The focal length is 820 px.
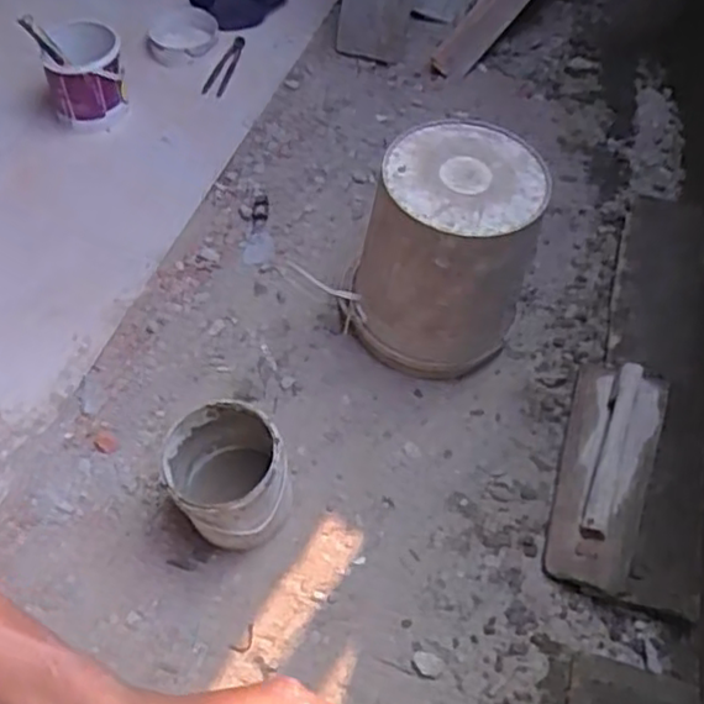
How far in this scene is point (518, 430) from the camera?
1.413 metres

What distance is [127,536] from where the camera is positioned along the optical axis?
130.6 cm

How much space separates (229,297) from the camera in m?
1.561

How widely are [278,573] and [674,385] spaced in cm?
70.5

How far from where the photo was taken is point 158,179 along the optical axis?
1704 millimetres

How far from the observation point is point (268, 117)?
179.8 centimetres

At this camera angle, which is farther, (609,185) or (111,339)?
(609,185)

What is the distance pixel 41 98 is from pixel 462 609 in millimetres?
1389

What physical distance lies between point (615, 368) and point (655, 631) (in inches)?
16.70

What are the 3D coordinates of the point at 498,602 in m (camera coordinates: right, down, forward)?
(0.216, 0.372, 1.251)

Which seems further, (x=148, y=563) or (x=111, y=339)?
(x=111, y=339)

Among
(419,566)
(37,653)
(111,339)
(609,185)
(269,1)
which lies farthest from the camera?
(269,1)

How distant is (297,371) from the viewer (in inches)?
57.31

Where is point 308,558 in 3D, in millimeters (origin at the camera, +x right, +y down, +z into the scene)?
(-68, 318, 1271)

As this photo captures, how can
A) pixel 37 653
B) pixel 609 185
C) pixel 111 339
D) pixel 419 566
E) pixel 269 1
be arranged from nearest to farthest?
1. pixel 37 653
2. pixel 419 566
3. pixel 111 339
4. pixel 609 185
5. pixel 269 1

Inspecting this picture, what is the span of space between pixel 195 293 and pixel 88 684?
4.056 ft

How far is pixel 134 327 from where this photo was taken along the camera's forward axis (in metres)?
1.525

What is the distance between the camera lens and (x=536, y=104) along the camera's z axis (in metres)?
1.717

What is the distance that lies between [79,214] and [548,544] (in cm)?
111.7

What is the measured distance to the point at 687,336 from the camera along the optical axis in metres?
1.396

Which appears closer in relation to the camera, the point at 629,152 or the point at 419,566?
the point at 419,566

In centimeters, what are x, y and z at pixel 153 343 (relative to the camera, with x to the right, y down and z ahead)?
(-37.0, -1.5, 151.4)

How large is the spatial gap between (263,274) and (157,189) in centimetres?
33.4
